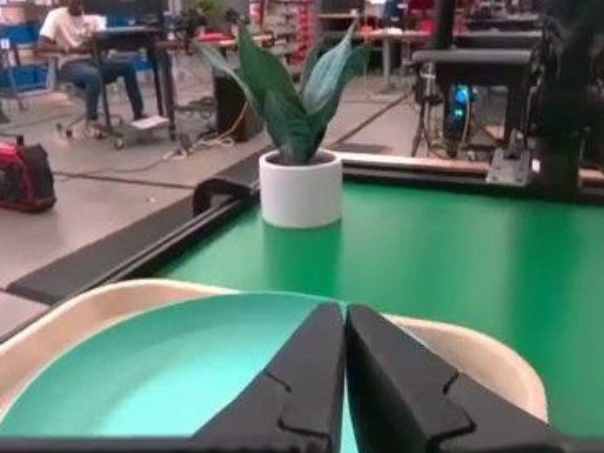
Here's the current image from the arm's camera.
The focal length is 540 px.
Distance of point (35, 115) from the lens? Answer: 5165 mm
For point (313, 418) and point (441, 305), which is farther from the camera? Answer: point (441, 305)
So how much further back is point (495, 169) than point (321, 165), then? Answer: 125 mm
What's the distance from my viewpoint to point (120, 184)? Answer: 3681 mm
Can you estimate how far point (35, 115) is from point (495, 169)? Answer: 5339 mm
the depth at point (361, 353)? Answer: 86 mm
